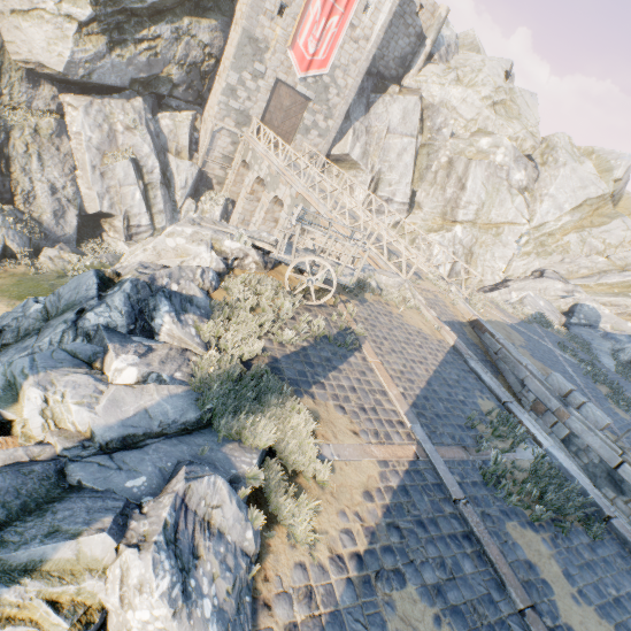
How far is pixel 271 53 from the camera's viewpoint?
23.2m

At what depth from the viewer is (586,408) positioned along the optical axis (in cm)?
1101

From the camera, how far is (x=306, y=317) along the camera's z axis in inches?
310

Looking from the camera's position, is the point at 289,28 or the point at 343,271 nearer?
the point at 343,271

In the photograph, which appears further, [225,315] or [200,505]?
[225,315]

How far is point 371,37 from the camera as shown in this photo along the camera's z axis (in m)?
25.2

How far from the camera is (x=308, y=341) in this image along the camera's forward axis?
294 inches

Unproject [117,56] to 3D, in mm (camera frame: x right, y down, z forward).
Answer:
(-10549, -13832, 19915)

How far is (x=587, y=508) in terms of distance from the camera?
7084mm

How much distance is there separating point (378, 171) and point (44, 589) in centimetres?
3247

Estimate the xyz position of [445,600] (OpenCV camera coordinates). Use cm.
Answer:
(152, 332, 426)

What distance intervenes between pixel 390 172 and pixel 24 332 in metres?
30.3

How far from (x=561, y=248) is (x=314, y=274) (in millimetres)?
28678

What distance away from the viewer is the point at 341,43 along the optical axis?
2459cm

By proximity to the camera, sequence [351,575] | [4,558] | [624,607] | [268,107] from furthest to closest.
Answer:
[268,107] → [624,607] → [351,575] → [4,558]

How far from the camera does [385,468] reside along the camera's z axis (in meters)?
5.56

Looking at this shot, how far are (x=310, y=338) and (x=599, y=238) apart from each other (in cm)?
3209

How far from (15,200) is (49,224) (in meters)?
1.70

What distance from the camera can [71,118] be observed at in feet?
66.6

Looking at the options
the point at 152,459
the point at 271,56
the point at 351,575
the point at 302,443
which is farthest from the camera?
the point at 271,56

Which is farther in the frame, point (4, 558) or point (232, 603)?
point (232, 603)

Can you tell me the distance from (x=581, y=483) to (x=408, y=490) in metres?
4.90

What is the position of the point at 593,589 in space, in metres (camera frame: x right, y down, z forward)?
(4.26, 4.18, 5.53)
